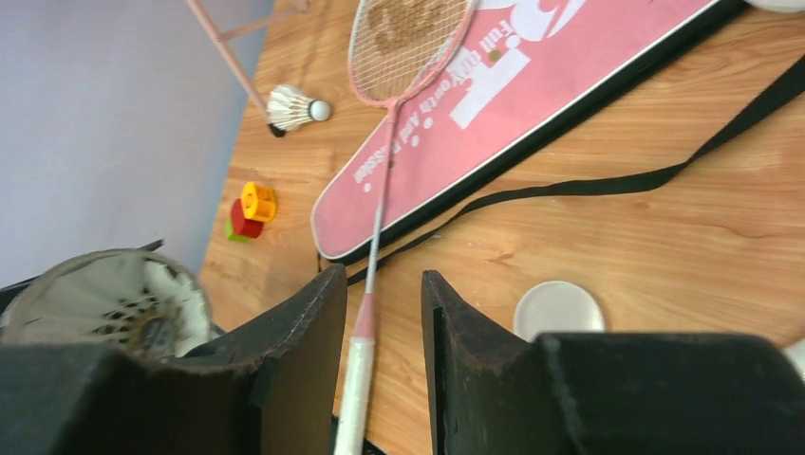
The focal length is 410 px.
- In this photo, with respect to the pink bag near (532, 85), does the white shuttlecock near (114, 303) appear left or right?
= left
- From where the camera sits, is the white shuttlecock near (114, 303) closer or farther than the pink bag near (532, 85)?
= closer
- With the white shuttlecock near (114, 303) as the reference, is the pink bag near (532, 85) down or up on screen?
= up
